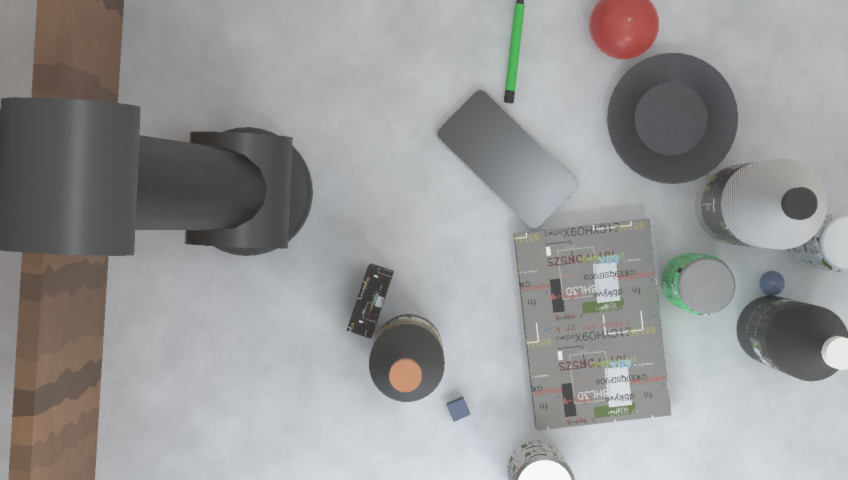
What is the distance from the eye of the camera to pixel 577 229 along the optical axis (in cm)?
171.8

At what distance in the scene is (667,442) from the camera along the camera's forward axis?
174.8 centimetres

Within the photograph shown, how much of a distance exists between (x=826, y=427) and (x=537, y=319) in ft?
1.142

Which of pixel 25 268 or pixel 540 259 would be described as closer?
pixel 25 268

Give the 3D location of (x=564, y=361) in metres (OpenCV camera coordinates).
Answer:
(0.155, 0.134, 1.721)

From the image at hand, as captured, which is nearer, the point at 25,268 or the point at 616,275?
the point at 25,268

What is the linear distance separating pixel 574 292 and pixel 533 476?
0.710 ft

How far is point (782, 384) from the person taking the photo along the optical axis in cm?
174.7

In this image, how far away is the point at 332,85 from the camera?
1.741 metres

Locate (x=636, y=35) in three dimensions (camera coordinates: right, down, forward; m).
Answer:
(0.227, -0.219, 1.673)

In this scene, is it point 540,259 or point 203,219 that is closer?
point 203,219

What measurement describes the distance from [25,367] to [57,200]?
327 mm

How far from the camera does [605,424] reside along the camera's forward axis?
1.747 meters

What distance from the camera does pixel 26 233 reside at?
1.172m

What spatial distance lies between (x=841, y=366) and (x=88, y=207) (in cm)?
70.7

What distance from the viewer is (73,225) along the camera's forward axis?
1.171 metres

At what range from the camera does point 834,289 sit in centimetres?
174.5
